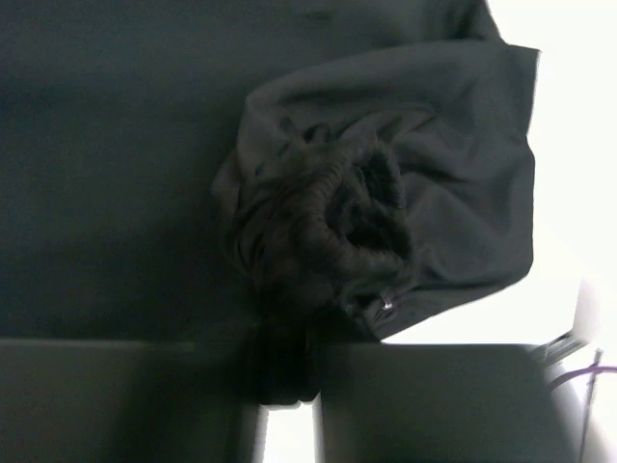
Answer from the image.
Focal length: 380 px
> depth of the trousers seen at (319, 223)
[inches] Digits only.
5.0
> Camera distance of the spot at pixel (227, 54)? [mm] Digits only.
192
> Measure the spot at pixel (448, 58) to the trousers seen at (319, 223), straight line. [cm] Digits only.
19.3
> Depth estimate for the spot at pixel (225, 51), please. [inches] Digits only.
7.5
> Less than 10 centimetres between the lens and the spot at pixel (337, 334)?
yes
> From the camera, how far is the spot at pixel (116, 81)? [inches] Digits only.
6.6
